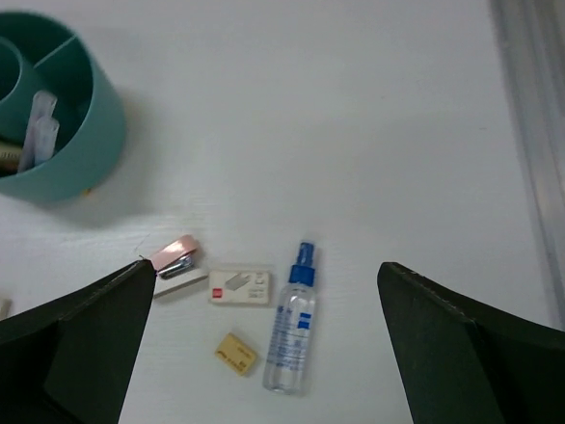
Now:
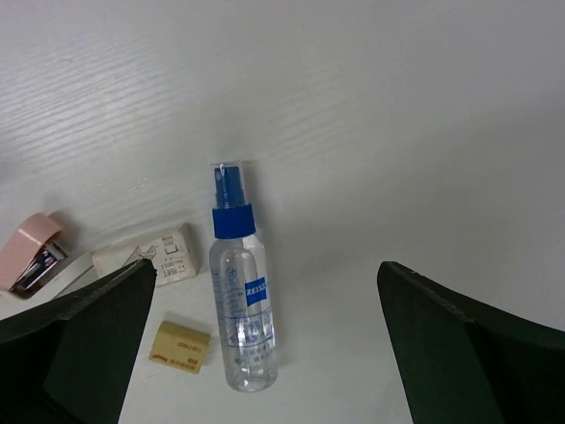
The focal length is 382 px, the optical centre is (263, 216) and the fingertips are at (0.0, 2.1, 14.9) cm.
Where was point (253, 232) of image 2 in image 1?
[311, 286]
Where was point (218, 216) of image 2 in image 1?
[294, 269]
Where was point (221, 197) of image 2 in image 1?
[300, 259]
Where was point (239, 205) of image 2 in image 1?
[308, 266]
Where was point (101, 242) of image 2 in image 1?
[215, 266]
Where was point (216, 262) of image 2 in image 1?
[283, 300]
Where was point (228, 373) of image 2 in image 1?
[265, 378]
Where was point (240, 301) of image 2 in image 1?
[288, 333]
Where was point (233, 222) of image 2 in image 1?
[302, 275]
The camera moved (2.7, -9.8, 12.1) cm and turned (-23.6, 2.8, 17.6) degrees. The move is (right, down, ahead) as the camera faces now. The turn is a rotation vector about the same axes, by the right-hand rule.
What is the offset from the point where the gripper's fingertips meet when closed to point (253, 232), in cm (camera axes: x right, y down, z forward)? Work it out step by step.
Same point in image 1: (311, 286)
Lens distortion: small
Without the rotation = (311, 286) rotated by (23.6, -2.8, -17.6) degrees = (287, 113)
Disparity in y = 113 - 232 = -119 px
Pixels from centre = 113 - 216 = -103 px
Depth = (focal length · move down - pixels from centre · move ahead) / disparity = (382 · (-9.8) - (-103) · 12.1) / (-119) = (-3743.6 - (-1246.3)) / (-119) = -2497.3 / (-119) = 21.0 cm
Right of the camera = (x - centre x) · depth / focal length = (253 - 263) · 21.0 / 382 = -0.5 cm
Down from the camera = (y - centre y) · depth / focal length = (232 - 216) · 21.0 / 382 = 0.9 cm
Offset = (right, down, depth) - fingertips = (-0.5, 0.9, 21.0) - (0.0, 2.1, 14.9) = (-0.5, -1.2, 6.1) cm
Between the fingers? no
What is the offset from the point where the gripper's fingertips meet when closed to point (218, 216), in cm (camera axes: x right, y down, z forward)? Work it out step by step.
Same point in image 1: (294, 269)
Lens distortion: small
Without the rotation = (294, 269) rotated by (23.6, -2.8, -17.6) degrees = (266, 102)
Disparity in y = 102 - 216 = -114 px
Pixels from centre = 102 - 216 = -114 px
Depth = (focal length · move down - pixels from centre · move ahead) / disparity = (382 · (-9.8) - (-114) · 12.1) / (-114) = (-3743.6 - (-1379.4)) / (-114) = -2364.2 / (-114) = 20.7 cm
Right of the camera = (x - centre x) · depth / focal length = (218 - 263) · 20.7 / 382 = -2.4 cm
Down from the camera = (y - centre y) · depth / focal length = (216 - 216) · 20.7 / 382 = 0.0 cm
Offset = (right, down, depth) - fingertips = (-2.4, 0.0, 20.7) - (0.0, 2.1, 14.9) = (-2.4, -2.1, 5.8) cm
Between the fingers? no
